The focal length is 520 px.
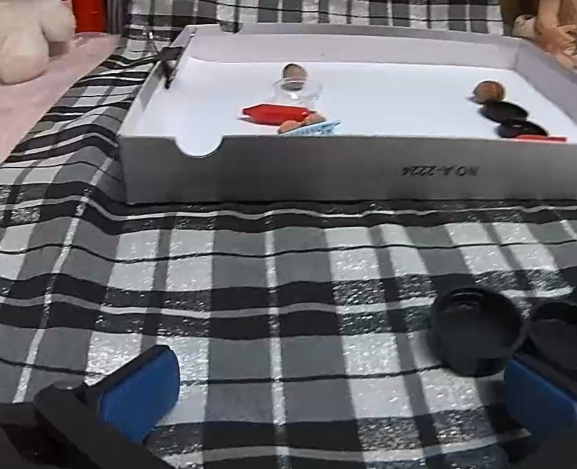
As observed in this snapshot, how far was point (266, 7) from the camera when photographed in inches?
18.43

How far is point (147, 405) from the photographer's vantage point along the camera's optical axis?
0.402ft

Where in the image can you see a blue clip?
(316, 128)

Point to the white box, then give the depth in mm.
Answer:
[394, 175], 228 mm

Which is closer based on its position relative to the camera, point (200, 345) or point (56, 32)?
point (200, 345)

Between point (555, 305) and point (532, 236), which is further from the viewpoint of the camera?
point (532, 236)

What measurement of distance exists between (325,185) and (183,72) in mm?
196

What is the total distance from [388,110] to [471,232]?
5.47 inches

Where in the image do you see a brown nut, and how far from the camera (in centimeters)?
(489, 91), 33.6 centimeters

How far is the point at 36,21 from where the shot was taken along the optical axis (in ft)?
1.352

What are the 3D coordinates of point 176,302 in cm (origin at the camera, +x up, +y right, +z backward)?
(-2.5, -4.1, -18.5)

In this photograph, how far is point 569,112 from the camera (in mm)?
336

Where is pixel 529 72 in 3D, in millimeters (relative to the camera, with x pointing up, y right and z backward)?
(142, 205, -394)

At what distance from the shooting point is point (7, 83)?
0.402 m

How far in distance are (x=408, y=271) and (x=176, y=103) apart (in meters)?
0.195

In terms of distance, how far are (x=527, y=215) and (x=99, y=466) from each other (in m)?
0.218

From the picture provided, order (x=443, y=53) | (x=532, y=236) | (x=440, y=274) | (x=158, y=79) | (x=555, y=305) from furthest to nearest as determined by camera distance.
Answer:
1. (x=443, y=53)
2. (x=158, y=79)
3. (x=532, y=236)
4. (x=440, y=274)
5. (x=555, y=305)

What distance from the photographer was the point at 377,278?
191mm

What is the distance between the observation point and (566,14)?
0.469m

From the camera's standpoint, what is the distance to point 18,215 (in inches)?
8.62
